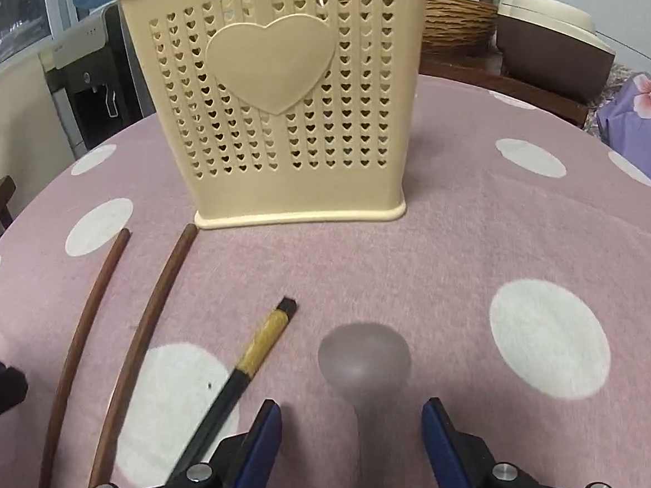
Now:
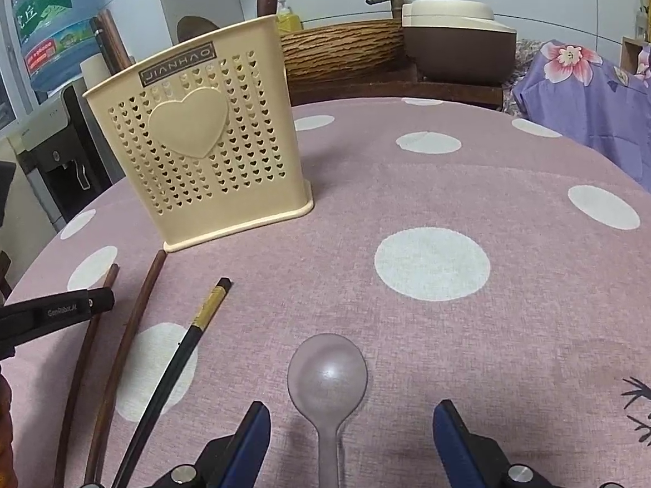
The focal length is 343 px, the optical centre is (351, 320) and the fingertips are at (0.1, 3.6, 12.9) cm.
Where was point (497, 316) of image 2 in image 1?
[613, 429]
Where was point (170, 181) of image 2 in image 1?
[221, 136]
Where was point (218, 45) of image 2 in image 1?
out of view
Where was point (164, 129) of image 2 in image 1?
[228, 62]
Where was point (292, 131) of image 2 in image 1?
[410, 108]
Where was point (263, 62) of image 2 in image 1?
[403, 3]
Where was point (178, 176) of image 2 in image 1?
[234, 132]
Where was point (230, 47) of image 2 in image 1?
out of view
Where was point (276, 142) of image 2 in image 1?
[388, 119]
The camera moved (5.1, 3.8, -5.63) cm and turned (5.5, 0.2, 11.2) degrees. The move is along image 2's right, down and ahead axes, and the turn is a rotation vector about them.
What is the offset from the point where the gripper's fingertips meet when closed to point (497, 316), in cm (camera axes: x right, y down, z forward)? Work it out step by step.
In image 1: (613, 429)
Lens distortion: too large to triangulate
Depth by eye ≈ 17.0 cm
Right of the camera ≈ 7.7 cm
Down from the camera ≈ -0.2 cm
Offset = (right, down, depth) − fingertips = (7.7, -0.2, 17.0) − (0.1, 3.6, 12.9) = (7.6, -3.8, 4.1) cm
Would the fingertips close on that exact spot? no
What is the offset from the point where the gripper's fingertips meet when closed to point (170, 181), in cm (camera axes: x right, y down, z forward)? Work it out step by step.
In image 1: (221, 136)
Lens distortion: too large to triangulate
Depth by eye ≈ 21.6 cm
Right of the camera ≈ -13.6 cm
Down from the camera ≈ -10.4 cm
Offset = (right, down, depth) − fingertips = (-13.6, -10.4, 21.6) − (0.1, 3.6, 12.9) = (-13.7, -14.0, 8.7) cm
Would the fingertips close on that exact spot? no
